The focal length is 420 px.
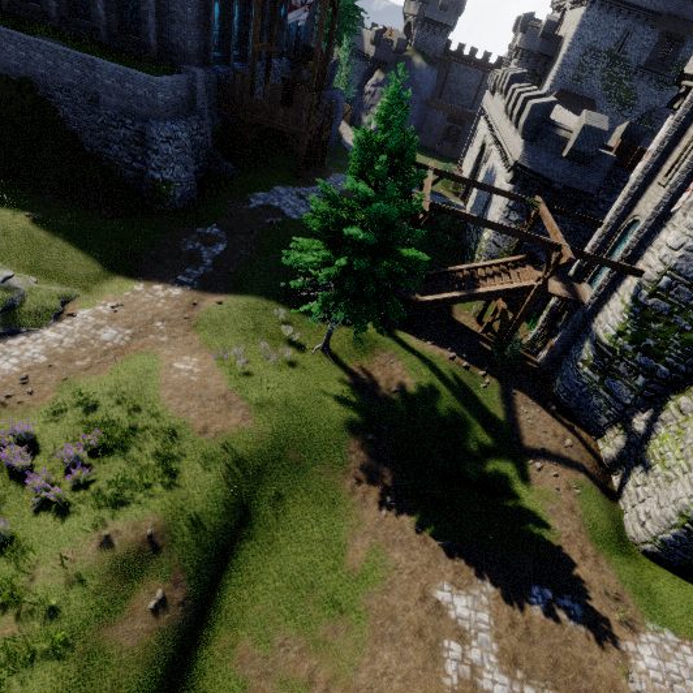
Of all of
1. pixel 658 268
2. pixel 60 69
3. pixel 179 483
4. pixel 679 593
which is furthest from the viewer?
pixel 60 69

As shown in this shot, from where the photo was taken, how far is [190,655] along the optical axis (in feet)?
33.1

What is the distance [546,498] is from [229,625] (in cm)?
1202

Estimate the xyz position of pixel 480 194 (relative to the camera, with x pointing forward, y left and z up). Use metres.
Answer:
(36.46, -11.69, 13.20)

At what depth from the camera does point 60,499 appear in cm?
1152

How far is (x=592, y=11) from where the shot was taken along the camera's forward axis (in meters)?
44.8

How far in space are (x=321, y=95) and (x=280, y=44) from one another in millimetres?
13746

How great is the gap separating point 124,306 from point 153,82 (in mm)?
11864

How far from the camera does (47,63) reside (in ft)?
73.2

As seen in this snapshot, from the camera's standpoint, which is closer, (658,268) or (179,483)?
(179,483)

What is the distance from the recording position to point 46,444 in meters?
13.3

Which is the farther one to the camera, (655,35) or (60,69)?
(655,35)

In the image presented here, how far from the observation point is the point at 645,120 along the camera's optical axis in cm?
4902

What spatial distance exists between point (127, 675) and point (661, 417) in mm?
20003

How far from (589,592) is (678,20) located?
58.0 meters

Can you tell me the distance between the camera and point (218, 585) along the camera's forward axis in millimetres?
11423

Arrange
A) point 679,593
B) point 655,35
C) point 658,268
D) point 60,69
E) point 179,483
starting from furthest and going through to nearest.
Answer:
point 655,35, point 60,69, point 658,268, point 679,593, point 179,483

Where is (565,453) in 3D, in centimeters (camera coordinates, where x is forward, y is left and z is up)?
(1777, -950, -466)

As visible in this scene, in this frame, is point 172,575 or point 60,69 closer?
point 172,575

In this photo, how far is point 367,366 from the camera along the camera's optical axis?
1938 centimetres

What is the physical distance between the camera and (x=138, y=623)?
9766mm

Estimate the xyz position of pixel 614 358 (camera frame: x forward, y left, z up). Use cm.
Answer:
(1839, -1196, -57)

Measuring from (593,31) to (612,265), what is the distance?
44946 millimetres
